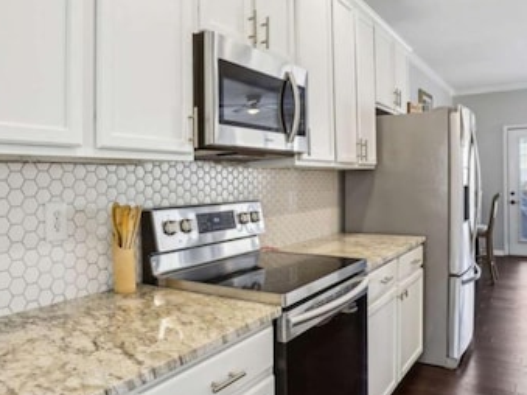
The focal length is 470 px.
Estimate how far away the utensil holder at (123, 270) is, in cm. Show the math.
Opposite edges: (124, 247), (125, 295)
Physical span ≈ 16.9 cm
Apparent span = √((125 − 124)² + (295 − 247)²) = 48 px
Distance from the camera = focal length × physical span / apparent span = 470 × 16.9 / 48 = 165.5 cm
